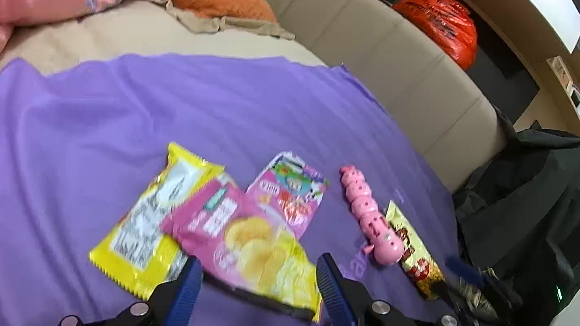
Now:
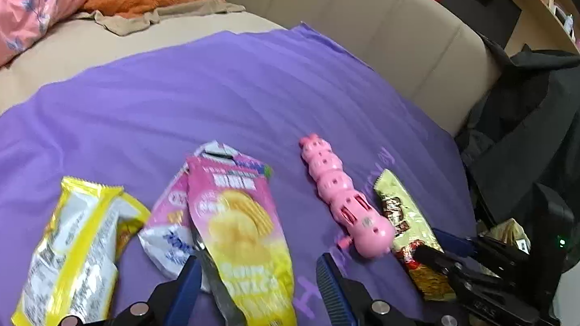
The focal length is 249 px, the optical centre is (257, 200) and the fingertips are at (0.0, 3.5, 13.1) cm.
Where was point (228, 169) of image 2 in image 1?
[299, 174]
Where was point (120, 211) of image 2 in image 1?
[221, 184]
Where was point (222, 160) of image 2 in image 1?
[295, 167]
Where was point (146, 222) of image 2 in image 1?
[240, 198]
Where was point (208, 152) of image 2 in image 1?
[286, 158]
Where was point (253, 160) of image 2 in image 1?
[316, 172]
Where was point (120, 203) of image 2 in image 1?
[221, 178]
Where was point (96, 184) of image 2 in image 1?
[198, 157]
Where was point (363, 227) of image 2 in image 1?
[383, 240]
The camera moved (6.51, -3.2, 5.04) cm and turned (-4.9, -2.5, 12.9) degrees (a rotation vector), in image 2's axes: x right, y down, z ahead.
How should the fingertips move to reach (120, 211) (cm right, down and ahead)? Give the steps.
Same point in image 1: (221, 184)
Lens distortion: too large to triangulate
Depth by eye ≈ 14.2 cm
Right of the camera ≈ -8.8 cm
Down from the camera ≈ 0.7 cm
From the fingertips = (right, down, depth) - fingertips = (-8.8, 0.7, 14.2) - (0.0, 3.5, 13.1) = (-8.8, -2.8, 1.1) cm
Between the fingers? no
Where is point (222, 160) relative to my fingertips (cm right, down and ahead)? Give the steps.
Same point in image 1: (295, 167)
Lens distortion: small
Corrected for the turn = (295, 167) rotated by (4.9, 2.5, -12.9) degrees = (296, 136)
Shift in x = 296 - 222 = 74 px
Pixels from centre = 296 - 257 = 39 px
Depth = (focal length * move right - pixels from centre * move ahead) / shift = (249 * 6.51 - 39 * 5.04) / 74 = (1620.99 - 196.56) / 74 = 1424.43 / 74 = 19.2 cm
Right of the camera = (x - centre x) * depth / focal length = (222 - 257) * 19.2 / 249 = -2.7 cm
Down from the camera = (y - centre y) * depth / focal length = (160 - 200) * 19.2 / 249 = -3.1 cm
From the fingertips = (right, down, depth) - fingertips = (-2.7, -3.1, 19.2) - (0.0, 3.5, 13.1) = (-2.7, -6.6, 6.1) cm
Between the fingers? no
